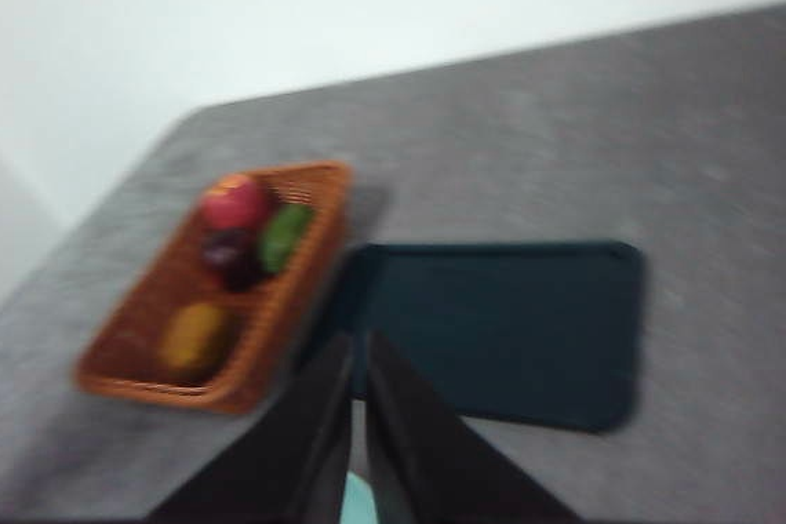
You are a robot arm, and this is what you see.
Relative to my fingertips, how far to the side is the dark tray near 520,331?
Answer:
Right 12.3 cm.
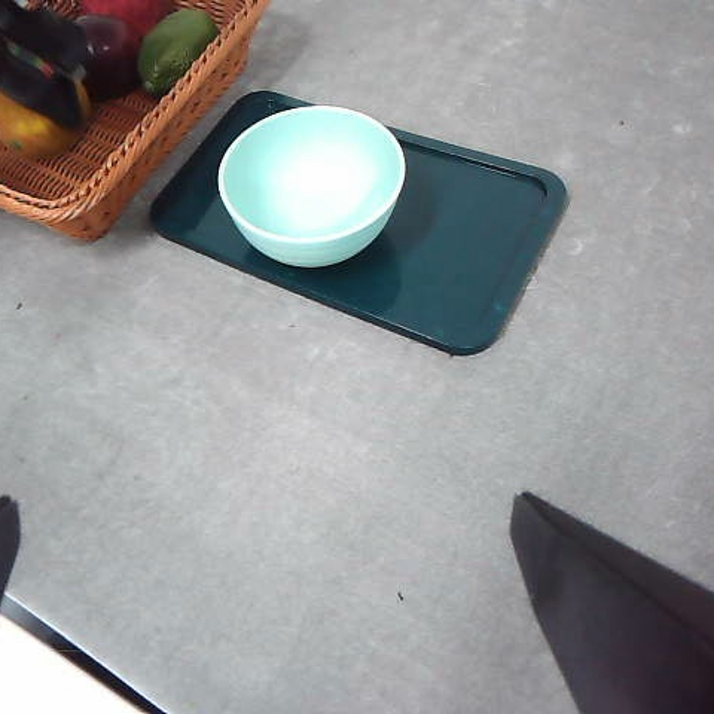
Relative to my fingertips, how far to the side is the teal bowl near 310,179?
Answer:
Right 3.2 cm.
